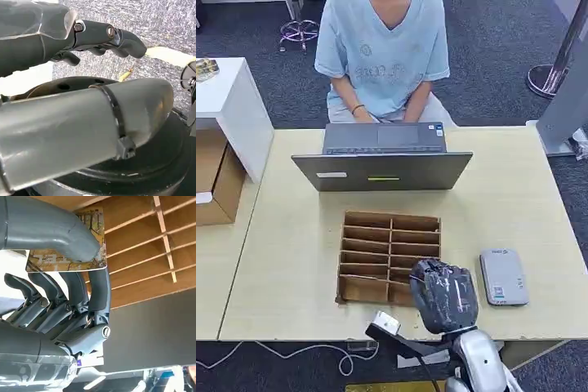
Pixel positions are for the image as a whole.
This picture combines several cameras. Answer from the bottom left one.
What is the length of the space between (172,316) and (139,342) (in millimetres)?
73

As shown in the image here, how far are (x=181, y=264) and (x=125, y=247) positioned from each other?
66mm

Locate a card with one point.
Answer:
(58, 266)

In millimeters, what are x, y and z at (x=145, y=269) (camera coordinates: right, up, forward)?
(56, 29, 210)

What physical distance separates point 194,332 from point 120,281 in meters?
0.150

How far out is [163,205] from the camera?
141 mm

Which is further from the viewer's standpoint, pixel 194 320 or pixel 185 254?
pixel 194 320

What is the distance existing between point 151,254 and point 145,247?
11mm

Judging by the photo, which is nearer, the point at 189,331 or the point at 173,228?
the point at 173,228

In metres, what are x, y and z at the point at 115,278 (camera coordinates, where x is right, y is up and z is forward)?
(0.023, 0.020, 0.229)

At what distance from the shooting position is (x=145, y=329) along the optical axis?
31.8 centimetres

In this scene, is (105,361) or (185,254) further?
(105,361)

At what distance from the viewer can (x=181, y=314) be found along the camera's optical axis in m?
0.296

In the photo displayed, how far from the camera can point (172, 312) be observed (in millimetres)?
305

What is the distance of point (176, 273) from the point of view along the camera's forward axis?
0.717 ft

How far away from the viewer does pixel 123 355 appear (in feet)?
1.042

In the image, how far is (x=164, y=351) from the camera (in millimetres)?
285

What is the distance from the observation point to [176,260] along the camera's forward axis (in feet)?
0.636
